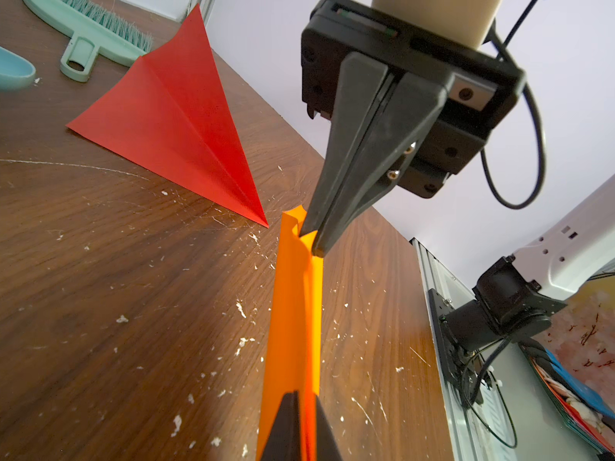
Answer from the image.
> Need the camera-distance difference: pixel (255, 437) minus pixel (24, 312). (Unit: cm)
3 cm.
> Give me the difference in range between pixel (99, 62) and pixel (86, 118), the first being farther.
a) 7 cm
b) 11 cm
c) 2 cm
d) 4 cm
a)
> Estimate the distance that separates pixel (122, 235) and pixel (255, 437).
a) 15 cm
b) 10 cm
a)
